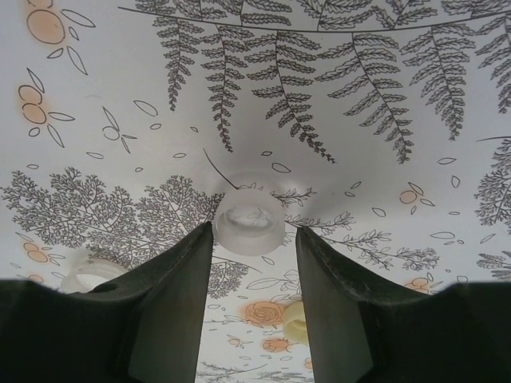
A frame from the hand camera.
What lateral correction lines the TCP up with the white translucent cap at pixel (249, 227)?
Left by 0.2 centimetres

